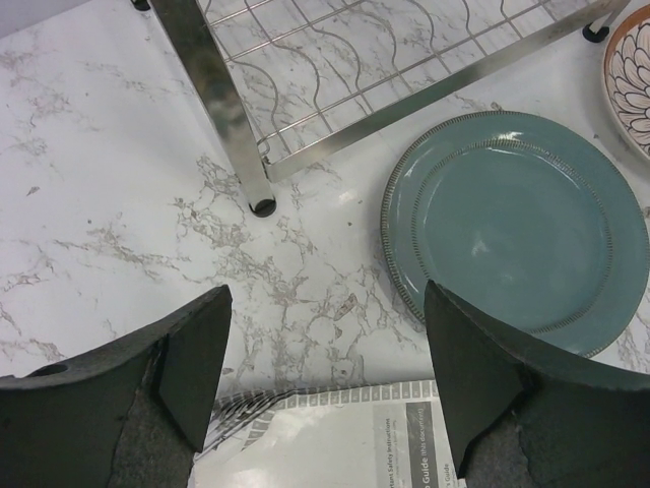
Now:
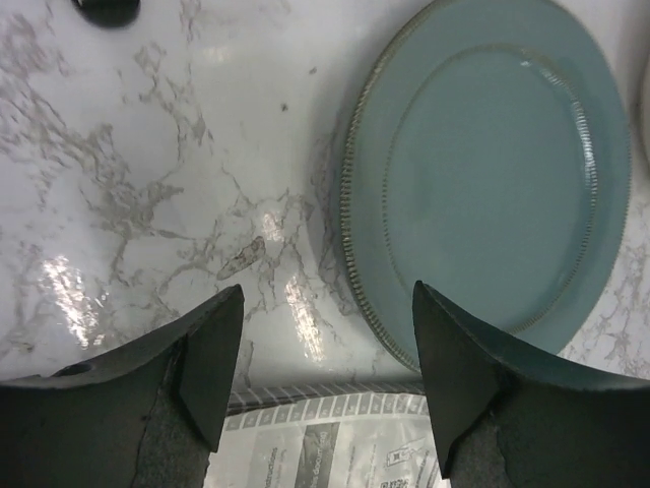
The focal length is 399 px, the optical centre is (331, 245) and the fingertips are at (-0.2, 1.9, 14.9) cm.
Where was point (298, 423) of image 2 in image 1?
[399, 401]
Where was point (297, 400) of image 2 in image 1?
[393, 382]
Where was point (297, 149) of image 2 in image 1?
[361, 242]
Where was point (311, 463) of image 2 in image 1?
[417, 432]
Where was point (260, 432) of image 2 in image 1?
[374, 406]
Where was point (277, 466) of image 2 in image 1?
[393, 432]
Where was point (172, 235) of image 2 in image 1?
[306, 301]
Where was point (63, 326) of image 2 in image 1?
[264, 355]
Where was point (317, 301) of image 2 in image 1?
[396, 325]
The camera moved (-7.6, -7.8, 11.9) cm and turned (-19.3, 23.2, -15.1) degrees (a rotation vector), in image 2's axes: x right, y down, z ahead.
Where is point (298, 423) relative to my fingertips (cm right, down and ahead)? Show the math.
Same point in image 1: (399, 401)
Lens distortion: small
With the camera's turn undone = (399, 401) rotated by (19.3, -23.2, 15.1) degrees = (212, 252)
Shift in y = 252 - 423 = -171 px
Pixels from centre = 252 - 245 = 7 px
Depth = (focal length * move down - pixels from centre * move ahead) / shift = (399 * (-7.8) - 7 * 11.9) / (-171) = (-3112.2 - 83.3) / (-171) = -3195.5 / (-171) = 18.7 cm
Right of the camera = (x - centre x) * depth / focal length = (298 - 331) * 18.7 / 399 = -1.5 cm
Down from the camera = (y - centre y) * depth / focal length = (423 - 245) * 18.7 / 399 = 8.3 cm
Offset = (right, down, depth) - fingertips = (-1.5, 8.3, 18.7) - (-0.2, 1.9, 14.9) = (-1.3, 6.4, 3.8) cm
Would the fingertips close on that exact spot? no
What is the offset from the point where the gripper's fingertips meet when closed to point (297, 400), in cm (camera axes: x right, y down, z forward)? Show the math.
Same point in image 1: (393, 382)
Lens distortion: small
With the camera's turn undone = (393, 382) rotated by (19.3, -23.2, 15.1) degrees = (210, 234)
Shift in y = 234 - 400 = -166 px
Pixels from centre = 234 - 245 = -11 px
Depth = (focal length * move down - pixels from centre * move ahead) / shift = (399 * (-7.8) - (-11) * 11.9) / (-166) = (-3112.2 - (-130.9)) / (-166) = -2981.3 / (-166) = 18.0 cm
Right of the camera = (x - centre x) * depth / focal length = (297 - 331) * 18.0 / 399 = -1.5 cm
Down from the camera = (y - centre y) * depth / focal length = (400 - 245) * 18.0 / 399 = 7.0 cm
Offset = (right, down, depth) - fingertips = (-1.5, 7.0, 18.0) - (-0.2, 1.9, 14.9) = (-1.3, 5.1, 3.1) cm
Would the fingertips close on that exact spot? no
